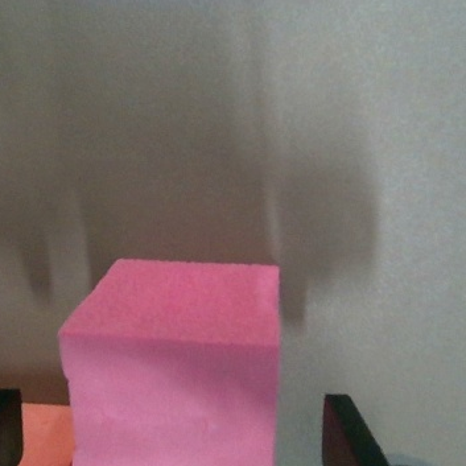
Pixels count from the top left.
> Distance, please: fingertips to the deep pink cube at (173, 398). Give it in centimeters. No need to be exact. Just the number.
3
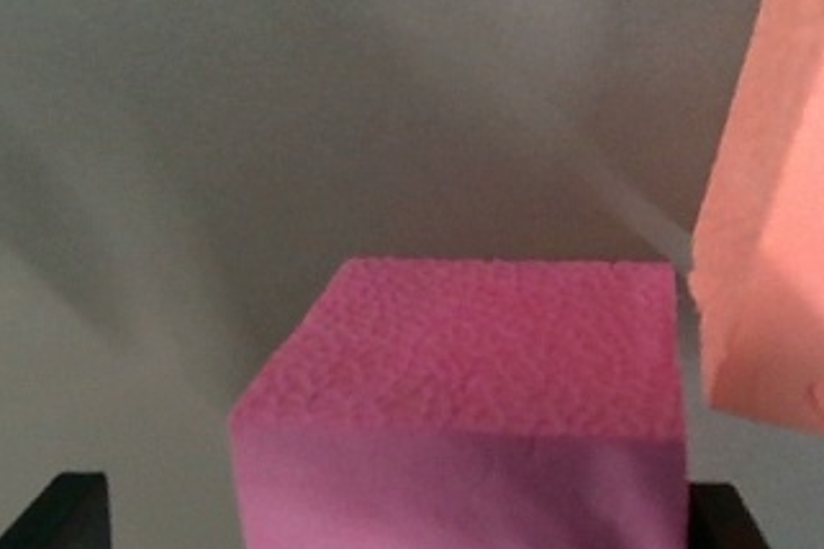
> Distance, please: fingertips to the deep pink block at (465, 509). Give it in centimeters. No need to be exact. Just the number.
4
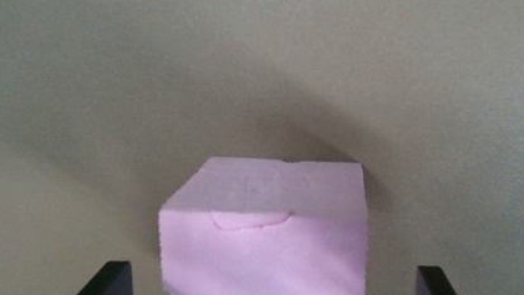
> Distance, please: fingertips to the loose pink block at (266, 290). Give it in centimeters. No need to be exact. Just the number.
2
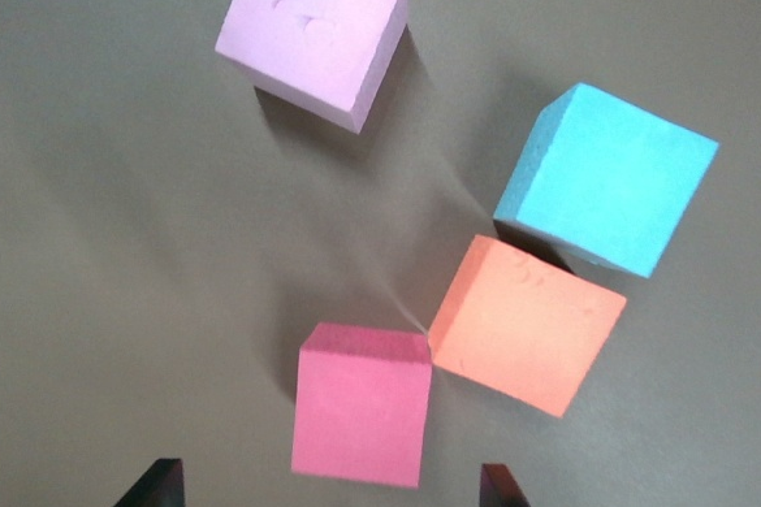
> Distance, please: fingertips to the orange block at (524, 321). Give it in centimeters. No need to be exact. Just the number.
11
